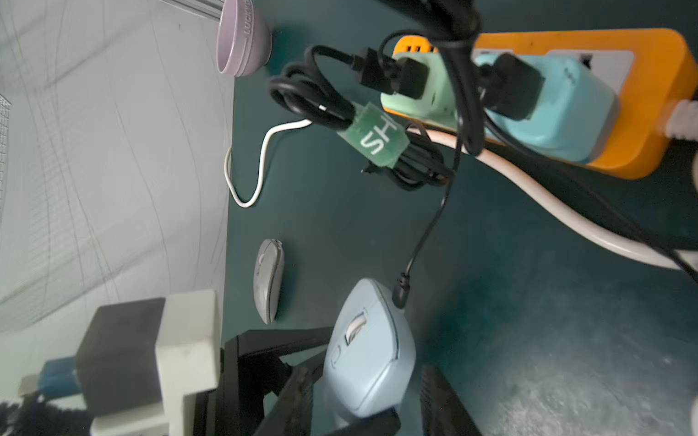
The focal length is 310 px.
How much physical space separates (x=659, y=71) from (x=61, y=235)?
0.761m

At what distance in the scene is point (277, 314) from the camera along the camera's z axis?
0.433m

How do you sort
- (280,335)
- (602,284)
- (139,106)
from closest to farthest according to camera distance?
(602,284) < (280,335) < (139,106)

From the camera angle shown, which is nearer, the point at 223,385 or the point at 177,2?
the point at 223,385

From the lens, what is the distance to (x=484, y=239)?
0.634ft

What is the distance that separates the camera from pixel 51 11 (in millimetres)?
537

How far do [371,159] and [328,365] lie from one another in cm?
13.0

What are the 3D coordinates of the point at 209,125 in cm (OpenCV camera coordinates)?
(-30.2, -19.0, 68.0)

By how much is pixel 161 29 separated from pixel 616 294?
2.624ft

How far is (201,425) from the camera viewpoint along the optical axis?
0.523 feet

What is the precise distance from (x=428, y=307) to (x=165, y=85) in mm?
669

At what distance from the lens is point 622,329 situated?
13.7cm

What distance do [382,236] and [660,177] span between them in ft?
0.592

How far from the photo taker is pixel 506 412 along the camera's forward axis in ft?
0.581

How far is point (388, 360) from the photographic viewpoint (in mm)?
157

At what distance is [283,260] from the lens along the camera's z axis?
420 mm

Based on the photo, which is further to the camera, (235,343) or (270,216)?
(270,216)

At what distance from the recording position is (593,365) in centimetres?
14.5

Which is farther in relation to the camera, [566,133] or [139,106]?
[139,106]

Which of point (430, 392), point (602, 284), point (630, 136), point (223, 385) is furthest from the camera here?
point (223, 385)

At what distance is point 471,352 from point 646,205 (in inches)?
4.70

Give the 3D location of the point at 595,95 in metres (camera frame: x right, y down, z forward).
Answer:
(0.084, -0.039, 0.101)

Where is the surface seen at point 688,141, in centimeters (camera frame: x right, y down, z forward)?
(14.2, -3.0, 12.3)
